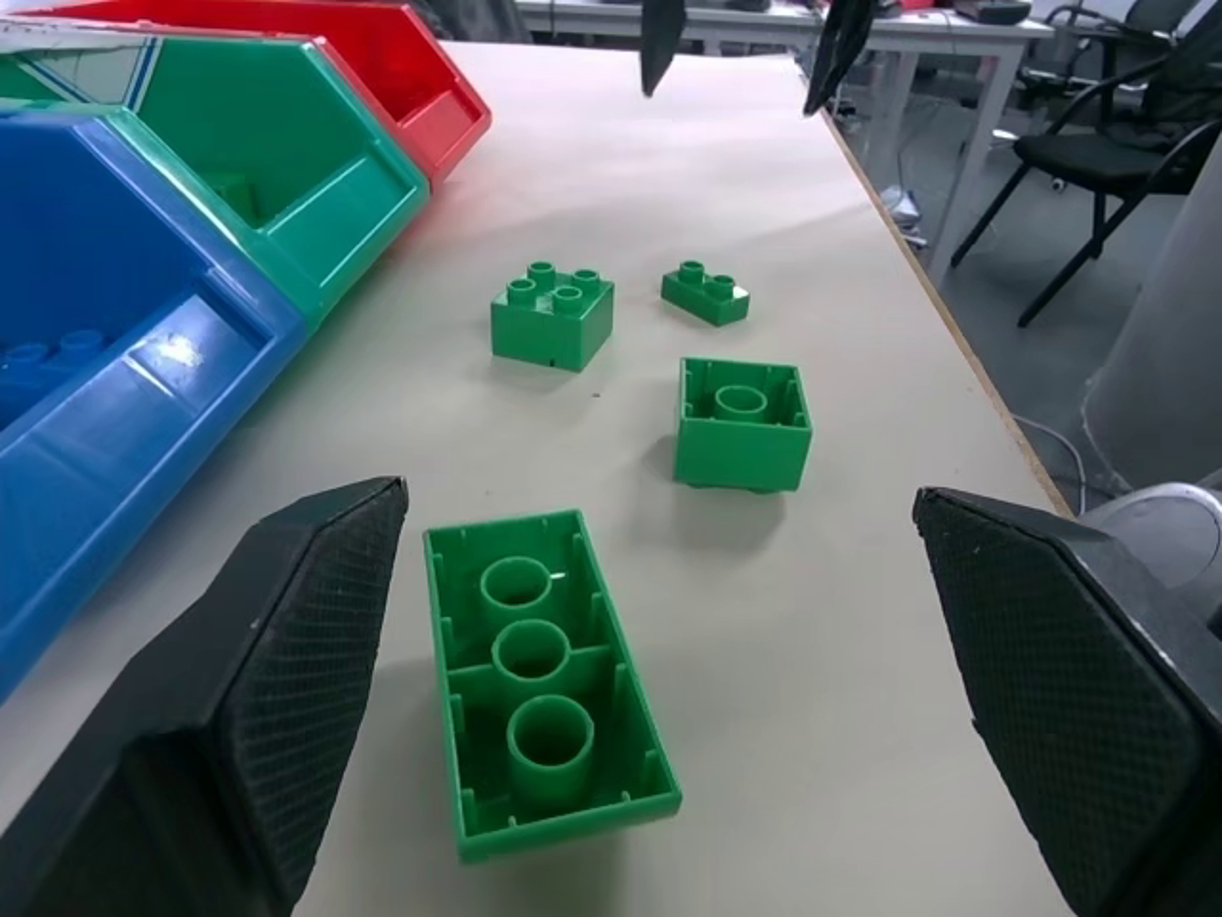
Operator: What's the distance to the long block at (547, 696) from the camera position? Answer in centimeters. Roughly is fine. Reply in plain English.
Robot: The distance between the lens and the long block at (547, 696) is 11cm.
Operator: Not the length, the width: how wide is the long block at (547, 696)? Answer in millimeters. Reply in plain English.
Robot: Measured across, the long block at (547, 696) comes to 28mm.
